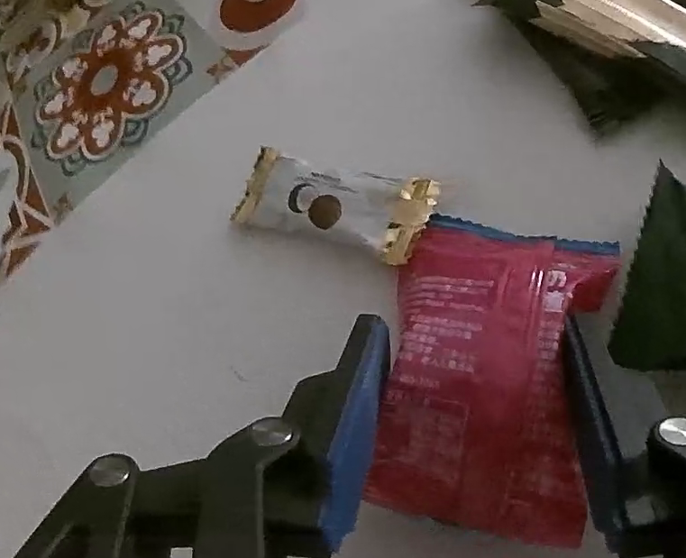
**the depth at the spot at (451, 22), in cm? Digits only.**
17.2

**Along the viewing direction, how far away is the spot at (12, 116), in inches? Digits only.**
8.5

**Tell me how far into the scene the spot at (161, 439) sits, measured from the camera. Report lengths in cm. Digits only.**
14.9

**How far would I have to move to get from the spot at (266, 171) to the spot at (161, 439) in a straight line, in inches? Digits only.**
3.3

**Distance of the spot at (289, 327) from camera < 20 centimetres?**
yep

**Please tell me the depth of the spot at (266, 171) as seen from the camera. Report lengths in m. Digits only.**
0.164

